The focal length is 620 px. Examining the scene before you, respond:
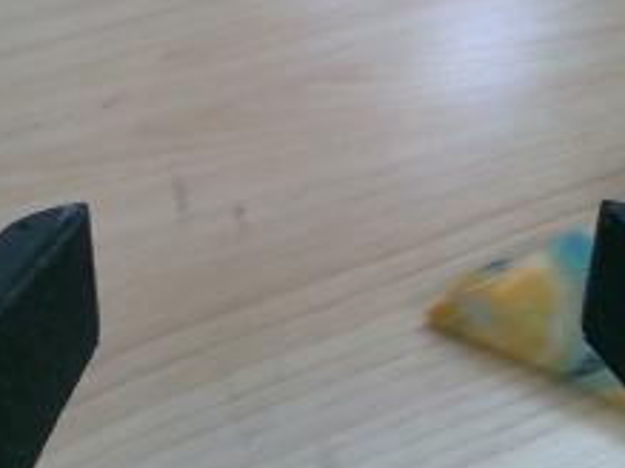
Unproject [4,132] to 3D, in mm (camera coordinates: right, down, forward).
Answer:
(-145, -48, 280)

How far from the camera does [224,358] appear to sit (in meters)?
0.202

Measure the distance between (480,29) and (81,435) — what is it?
256 millimetres

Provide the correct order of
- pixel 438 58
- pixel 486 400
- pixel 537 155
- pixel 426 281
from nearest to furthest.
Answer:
pixel 486 400 → pixel 426 281 → pixel 537 155 → pixel 438 58

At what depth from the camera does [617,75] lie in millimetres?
282

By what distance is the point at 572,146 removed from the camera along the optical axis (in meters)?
0.255

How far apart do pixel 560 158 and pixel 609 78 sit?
6.0cm

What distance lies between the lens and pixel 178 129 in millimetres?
275

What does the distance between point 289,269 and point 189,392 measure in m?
0.056

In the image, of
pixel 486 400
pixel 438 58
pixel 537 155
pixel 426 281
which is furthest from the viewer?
pixel 438 58

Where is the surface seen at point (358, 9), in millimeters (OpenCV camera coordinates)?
(24, -120, 328)

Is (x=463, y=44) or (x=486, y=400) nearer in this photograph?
(x=486, y=400)

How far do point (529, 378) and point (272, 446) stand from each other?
8.0 centimetres

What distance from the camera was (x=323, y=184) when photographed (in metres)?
0.249

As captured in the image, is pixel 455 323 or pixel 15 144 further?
pixel 15 144

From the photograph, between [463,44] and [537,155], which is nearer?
[537,155]

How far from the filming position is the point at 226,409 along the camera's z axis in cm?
19.1

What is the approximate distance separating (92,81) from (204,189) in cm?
10.2

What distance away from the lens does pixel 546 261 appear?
191 millimetres

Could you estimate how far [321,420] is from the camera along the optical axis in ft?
0.617

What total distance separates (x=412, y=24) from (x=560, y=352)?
19.5cm

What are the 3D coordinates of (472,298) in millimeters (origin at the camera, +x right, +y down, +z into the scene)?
(49, 19, 195)

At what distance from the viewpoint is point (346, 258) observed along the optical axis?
0.225 meters
